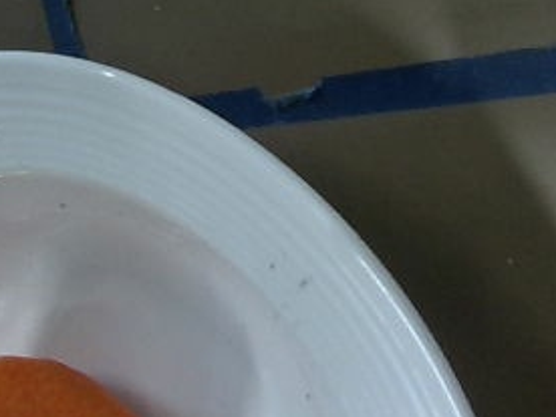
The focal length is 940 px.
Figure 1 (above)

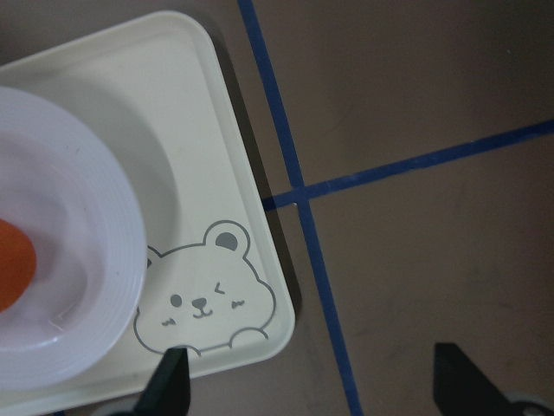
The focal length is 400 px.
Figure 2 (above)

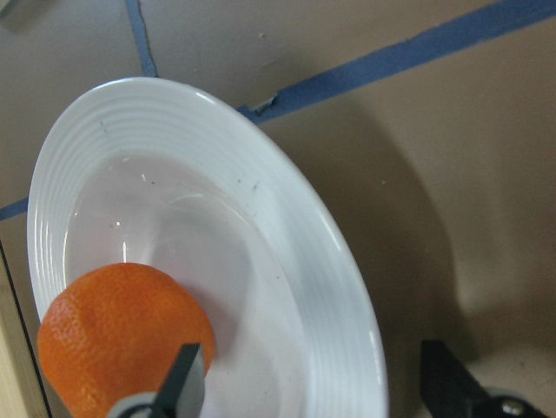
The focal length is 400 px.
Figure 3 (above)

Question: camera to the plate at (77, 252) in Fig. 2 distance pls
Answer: 312 millimetres

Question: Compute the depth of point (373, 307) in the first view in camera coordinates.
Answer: 188 millimetres

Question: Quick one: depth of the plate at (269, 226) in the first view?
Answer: 193 millimetres

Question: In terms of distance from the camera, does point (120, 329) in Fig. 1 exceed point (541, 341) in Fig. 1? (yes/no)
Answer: yes

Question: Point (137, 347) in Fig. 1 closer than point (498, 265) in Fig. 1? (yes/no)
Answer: no

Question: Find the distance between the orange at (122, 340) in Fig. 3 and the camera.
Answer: 167 millimetres

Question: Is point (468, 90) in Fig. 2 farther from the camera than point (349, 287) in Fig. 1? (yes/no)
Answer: yes

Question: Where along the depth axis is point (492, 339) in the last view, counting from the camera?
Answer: 138 millimetres

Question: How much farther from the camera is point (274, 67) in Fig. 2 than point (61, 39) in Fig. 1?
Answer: 45 millimetres

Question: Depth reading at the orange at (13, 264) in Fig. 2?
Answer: 288 millimetres

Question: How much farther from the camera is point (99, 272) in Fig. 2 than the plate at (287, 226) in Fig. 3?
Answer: 175 millimetres

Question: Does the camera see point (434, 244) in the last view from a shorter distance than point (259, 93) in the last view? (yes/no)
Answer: yes

